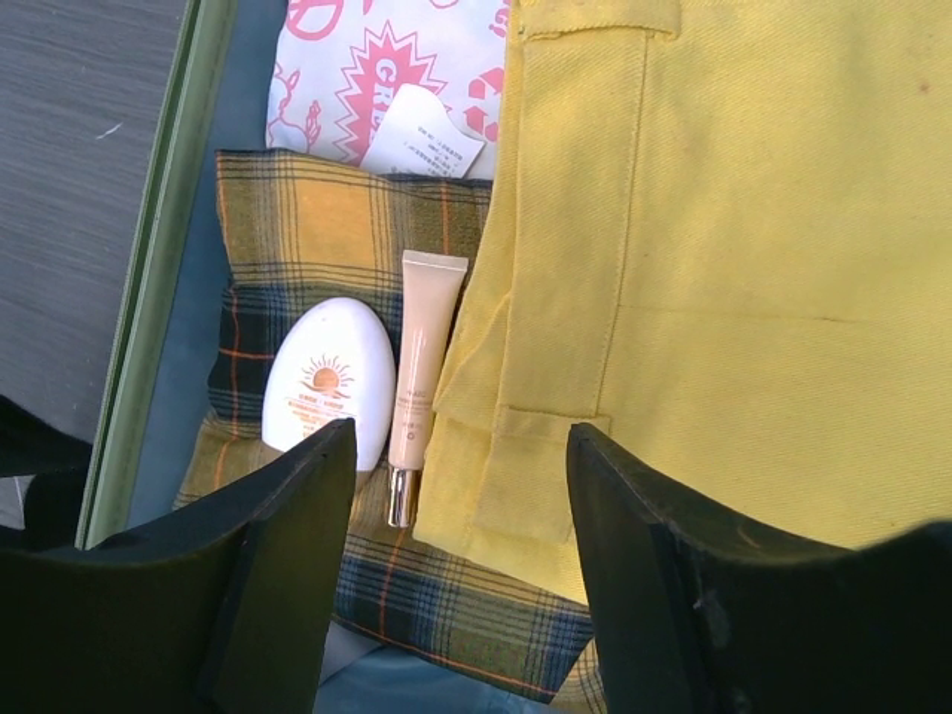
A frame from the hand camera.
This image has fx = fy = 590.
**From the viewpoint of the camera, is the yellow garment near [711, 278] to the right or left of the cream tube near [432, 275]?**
right

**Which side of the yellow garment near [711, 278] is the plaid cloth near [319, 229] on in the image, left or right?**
left

